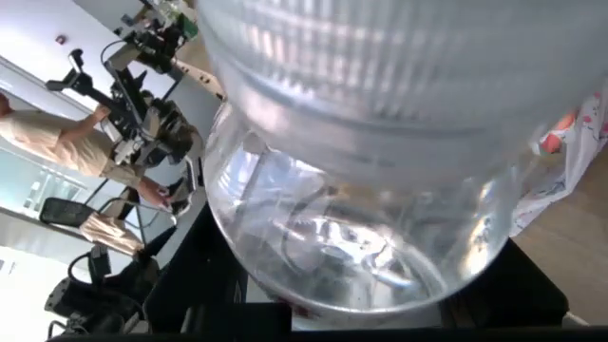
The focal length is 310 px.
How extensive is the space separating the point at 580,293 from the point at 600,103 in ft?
0.882

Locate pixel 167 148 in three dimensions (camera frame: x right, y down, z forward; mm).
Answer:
(-671, -108, 1534)

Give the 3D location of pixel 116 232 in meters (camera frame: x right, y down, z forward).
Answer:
(-1.607, 0.535, 2.648)

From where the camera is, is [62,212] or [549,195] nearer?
[549,195]

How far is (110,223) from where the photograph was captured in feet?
8.487

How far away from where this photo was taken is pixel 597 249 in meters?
0.418

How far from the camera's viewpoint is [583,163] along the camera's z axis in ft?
1.350

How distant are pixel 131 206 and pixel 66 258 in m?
0.684

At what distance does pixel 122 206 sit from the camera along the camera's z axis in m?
2.762

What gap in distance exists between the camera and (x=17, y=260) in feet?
7.225

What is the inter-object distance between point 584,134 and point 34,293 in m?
3.106

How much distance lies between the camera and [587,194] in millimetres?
456

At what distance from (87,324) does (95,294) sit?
0.047m

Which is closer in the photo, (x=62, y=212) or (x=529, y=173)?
(x=529, y=173)

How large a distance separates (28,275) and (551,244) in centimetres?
302.6

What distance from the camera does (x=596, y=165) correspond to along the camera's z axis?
1.532ft

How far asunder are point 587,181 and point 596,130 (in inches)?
3.23

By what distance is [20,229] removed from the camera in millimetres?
2218

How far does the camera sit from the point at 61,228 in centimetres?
239.0

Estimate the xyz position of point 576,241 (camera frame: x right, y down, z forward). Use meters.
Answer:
(0.391, 0.102, 0.436)
